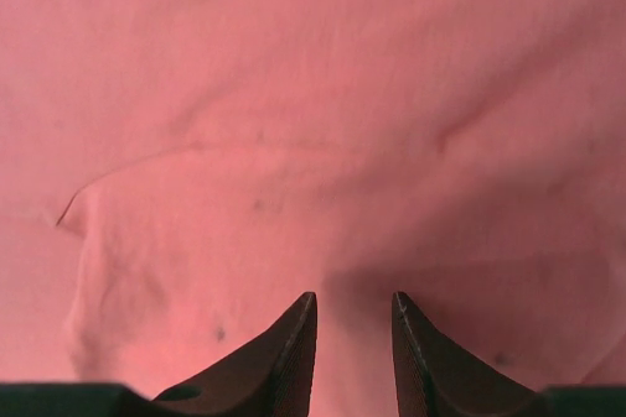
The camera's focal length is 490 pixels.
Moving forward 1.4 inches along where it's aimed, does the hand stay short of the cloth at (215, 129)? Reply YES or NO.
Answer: YES
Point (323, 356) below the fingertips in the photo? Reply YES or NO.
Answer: YES
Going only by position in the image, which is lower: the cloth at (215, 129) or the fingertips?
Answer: the fingertips
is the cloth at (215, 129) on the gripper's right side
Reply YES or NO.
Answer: NO
